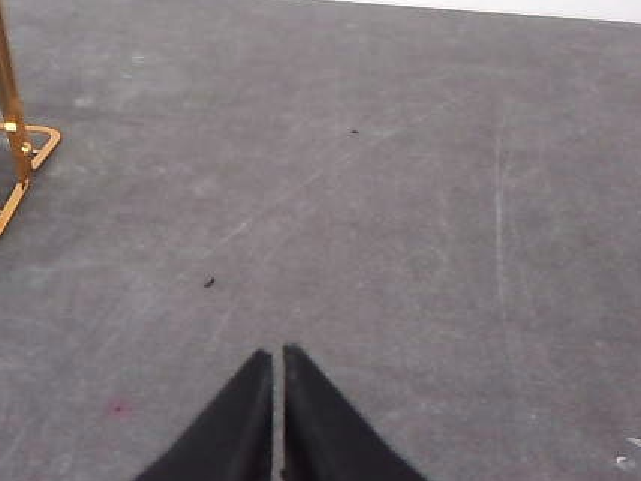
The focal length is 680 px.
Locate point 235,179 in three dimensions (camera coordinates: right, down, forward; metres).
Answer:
(-0.049, -0.035, 0.387)

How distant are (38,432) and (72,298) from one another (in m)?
0.071

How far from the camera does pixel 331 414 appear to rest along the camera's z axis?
9.8 centimetres

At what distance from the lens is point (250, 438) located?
0.295 feet

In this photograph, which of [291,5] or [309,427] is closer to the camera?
[309,427]

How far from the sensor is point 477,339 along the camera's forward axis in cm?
29.9

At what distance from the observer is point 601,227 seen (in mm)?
381

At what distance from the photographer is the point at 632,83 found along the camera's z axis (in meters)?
0.558

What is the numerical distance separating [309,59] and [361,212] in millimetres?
220

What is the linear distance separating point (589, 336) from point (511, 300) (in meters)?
0.035

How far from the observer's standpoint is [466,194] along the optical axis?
15.59 inches

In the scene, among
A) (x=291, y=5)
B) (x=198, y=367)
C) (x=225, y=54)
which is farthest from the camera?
(x=291, y=5)

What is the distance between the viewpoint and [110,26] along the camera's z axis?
1.860ft

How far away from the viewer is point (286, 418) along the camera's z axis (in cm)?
10.3

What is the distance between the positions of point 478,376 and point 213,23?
43.2 centimetres

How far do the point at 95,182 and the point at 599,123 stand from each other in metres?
0.347

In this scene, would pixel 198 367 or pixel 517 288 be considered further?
pixel 517 288

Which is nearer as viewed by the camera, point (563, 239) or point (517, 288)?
point (517, 288)

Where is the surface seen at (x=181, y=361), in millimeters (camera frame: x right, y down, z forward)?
(-56, 49, 271)

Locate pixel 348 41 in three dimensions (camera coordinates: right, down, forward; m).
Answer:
(0.024, -0.174, 0.588)

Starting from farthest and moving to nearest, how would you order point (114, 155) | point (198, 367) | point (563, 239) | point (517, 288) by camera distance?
point (114, 155), point (563, 239), point (517, 288), point (198, 367)

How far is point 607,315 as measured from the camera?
32.0 cm

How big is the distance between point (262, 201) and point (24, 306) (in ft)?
0.448
